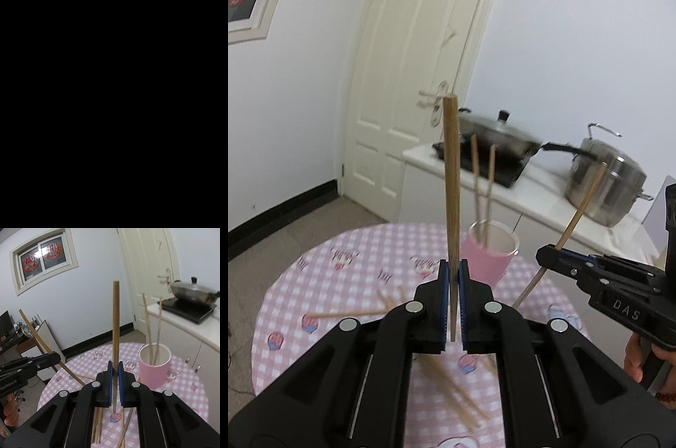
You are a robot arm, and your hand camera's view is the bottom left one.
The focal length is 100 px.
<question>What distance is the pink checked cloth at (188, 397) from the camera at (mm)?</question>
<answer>It's 192mm away.</answer>
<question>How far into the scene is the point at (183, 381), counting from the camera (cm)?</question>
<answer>24.0cm, roughly.</answer>
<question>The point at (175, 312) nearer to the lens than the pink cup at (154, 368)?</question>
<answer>no</answer>
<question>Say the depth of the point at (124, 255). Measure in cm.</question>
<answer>It's about 119.5cm away.</answer>
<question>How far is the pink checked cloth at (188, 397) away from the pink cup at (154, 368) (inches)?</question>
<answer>About 6.0in, straight-line.</answer>
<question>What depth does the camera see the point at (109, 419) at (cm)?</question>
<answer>About 21.0cm.</answer>
